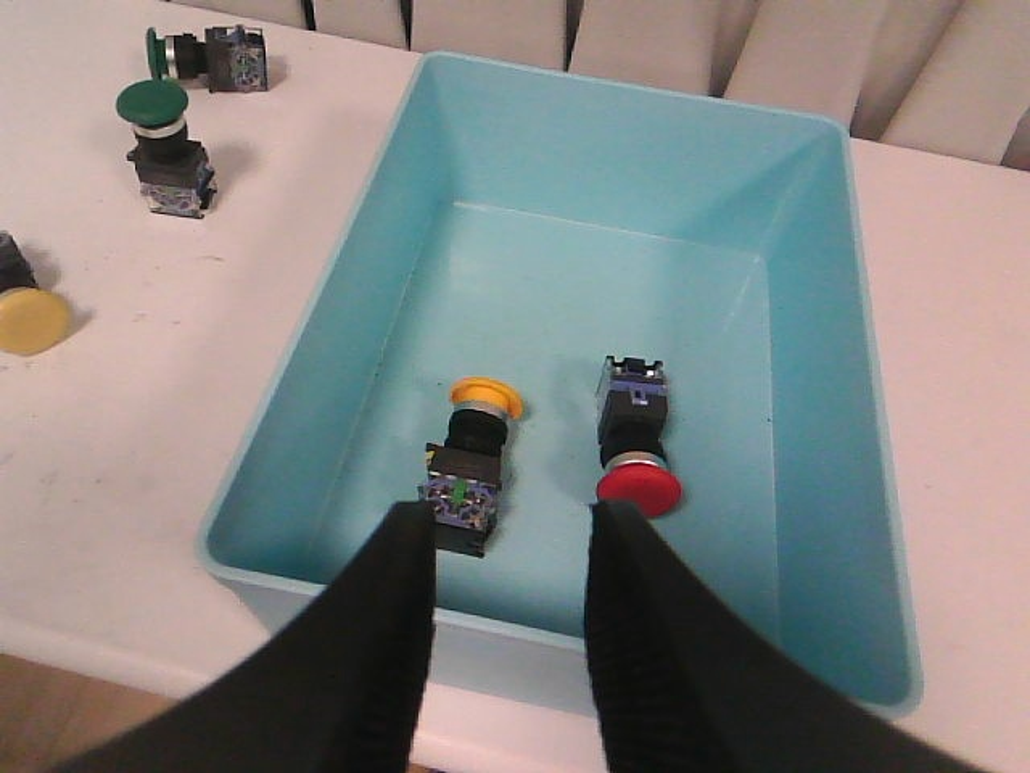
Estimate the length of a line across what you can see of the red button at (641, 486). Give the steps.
True span ≈ 3.5 cm
Edge pixels: (606, 474), (678, 500)
Span in the image = √((678 - 606)² + (500 - 474)²) = 77 px
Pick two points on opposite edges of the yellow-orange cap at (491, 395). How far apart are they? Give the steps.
True span ≈ 3.5 cm
Edge pixels: (453, 386), (522, 403)
Span in the image = √((522 - 453)² + (403 - 386)²) = 71 px
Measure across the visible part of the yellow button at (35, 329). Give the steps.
True span ≈ 3.5 cm
Edge pixels: (35, 289), (35, 353)
Span in the image = 353 - 289 = 64 px
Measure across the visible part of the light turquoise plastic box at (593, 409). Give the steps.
True span ≈ 31.6 cm
Edge pixels: (543, 703), (649, 89)
Span in the image = √((649 - 543)² + (703 - 89)²) = 623 px
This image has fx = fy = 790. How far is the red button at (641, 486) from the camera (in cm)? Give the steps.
Distance = focal length × true span / span in the image = 790 × 3.5 / 77 = 35.9 cm
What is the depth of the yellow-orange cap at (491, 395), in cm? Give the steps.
Distance = focal length × true span / span in the image = 790 × 3.5 / 71 = 38.9 cm
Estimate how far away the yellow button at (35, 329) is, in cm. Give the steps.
Distance = focal length × true span / span in the image = 790 × 3.5 / 64 = 43.2 cm
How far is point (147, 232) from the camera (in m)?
0.48
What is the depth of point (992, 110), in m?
0.55
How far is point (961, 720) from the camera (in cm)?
34.6
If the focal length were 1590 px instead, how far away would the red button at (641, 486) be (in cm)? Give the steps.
Distance = focal length × true span / span in the image = 1590 × 3.5 / 77 = 72.3 cm
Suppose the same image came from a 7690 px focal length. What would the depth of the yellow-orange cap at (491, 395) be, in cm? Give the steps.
Distance = focal length × true span / span in the image = 7690 × 3.5 / 71 = 379.1 cm
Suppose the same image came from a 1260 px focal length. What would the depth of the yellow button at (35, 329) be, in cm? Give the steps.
Distance = focal length × true span / span in the image = 1260 × 3.5 / 64 = 68.9 cm
